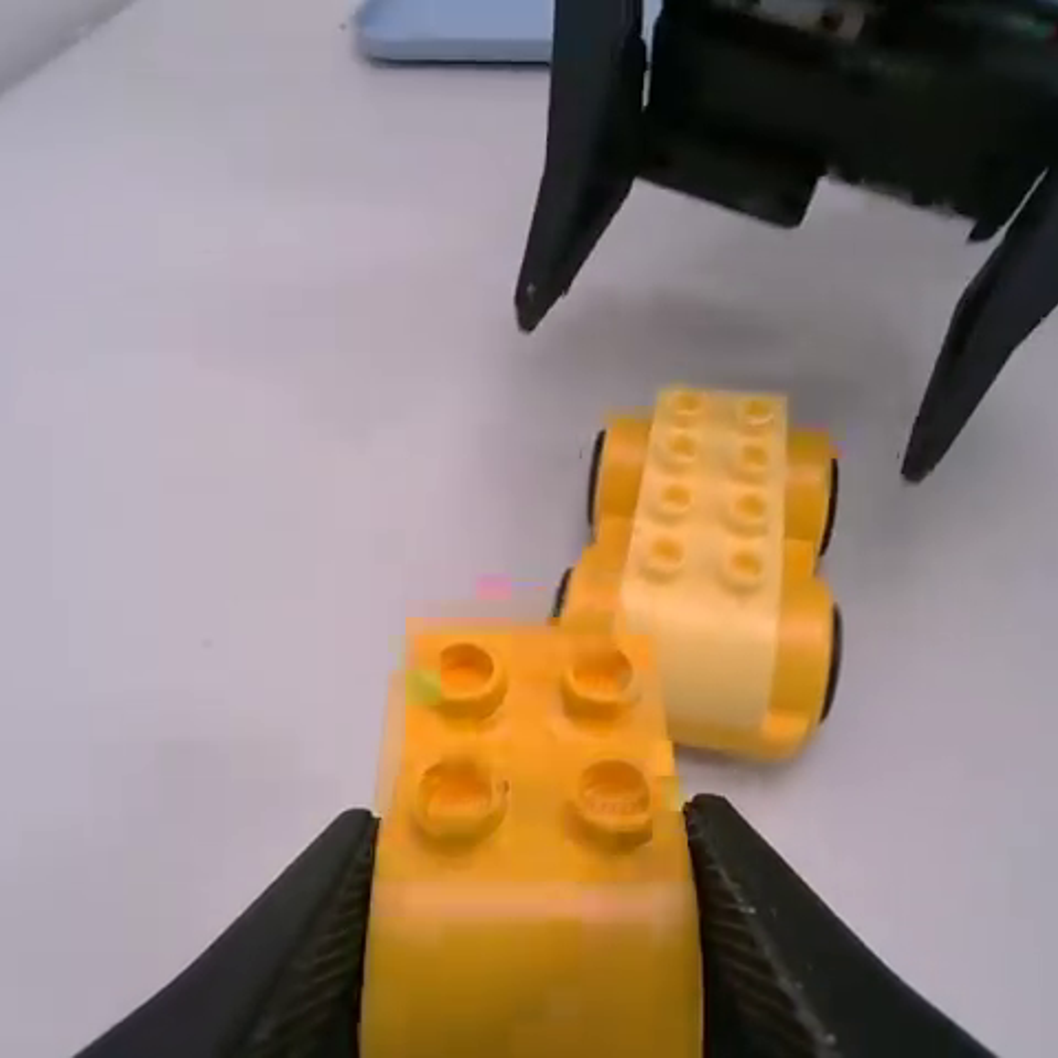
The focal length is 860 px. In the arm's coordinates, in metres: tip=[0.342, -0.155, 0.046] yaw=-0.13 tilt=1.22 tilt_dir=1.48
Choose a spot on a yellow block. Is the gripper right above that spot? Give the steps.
Yellow block: pixel (532, 959)
Spot straight below the gripper: (534, 849)
Offset right in the image ≈ 0.001 m
Offset up in the image ≈ -0.013 m
Image right, in the arm's axes = (cos(yaw), sin(yaw)) = (cos(-0.13), sin(-0.13)) = (0.992, -0.130)
Image up, in the arm's axes = (-sin(yaw), cos(yaw)) = (0.130, 0.992)
Move = offset right × image right + offset up × image up = 0.001 × (0.992, -0.130) + (-0.013) × (0.130, 0.992) = (-0.001, -0.013) m
Goal = tip + move = (0.342, -0.155) + (-0.001, -0.013) = (0.341, -0.168) m
Distance to move = √((-0.001)² + (-0.013)²) = 0.013 m
Lined up (within 0.02 m)? 0.013 < 0.02, so yes
